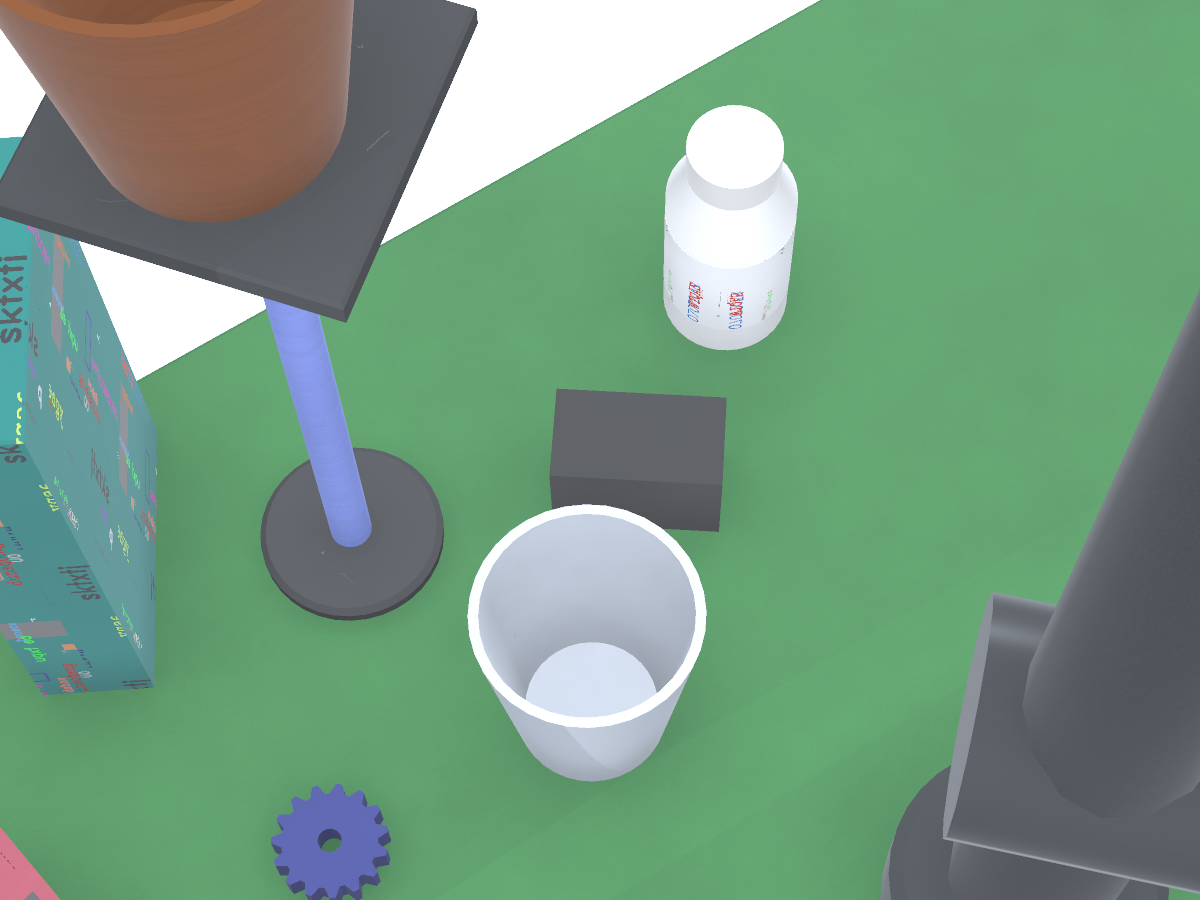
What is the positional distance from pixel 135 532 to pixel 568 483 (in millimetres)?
136

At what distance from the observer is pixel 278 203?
0.555 meters

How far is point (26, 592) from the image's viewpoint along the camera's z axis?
2.307ft

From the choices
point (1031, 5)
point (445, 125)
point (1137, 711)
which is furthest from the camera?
point (445, 125)

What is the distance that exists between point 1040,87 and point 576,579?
26.6 centimetres

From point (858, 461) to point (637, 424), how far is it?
0.082 metres

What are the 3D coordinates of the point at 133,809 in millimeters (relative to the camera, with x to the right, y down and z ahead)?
(-145, 112, 765)

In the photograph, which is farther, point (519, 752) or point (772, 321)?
point (772, 321)

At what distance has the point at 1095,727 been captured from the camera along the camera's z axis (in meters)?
0.528

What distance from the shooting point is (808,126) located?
867mm

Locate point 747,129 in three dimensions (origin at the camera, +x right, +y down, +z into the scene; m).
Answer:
(0.045, -0.098, 0.755)

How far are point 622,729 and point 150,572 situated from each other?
180 mm

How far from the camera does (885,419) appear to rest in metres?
0.818

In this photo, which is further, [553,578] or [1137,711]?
[553,578]

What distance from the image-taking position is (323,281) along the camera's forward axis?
0.547 metres

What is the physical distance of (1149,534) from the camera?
0.442 m

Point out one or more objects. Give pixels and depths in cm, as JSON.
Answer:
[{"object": "bottle", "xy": [729, 230], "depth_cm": 76.4}, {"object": "gear", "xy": [322, 827], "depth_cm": 75.1}]

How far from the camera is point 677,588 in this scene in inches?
28.31
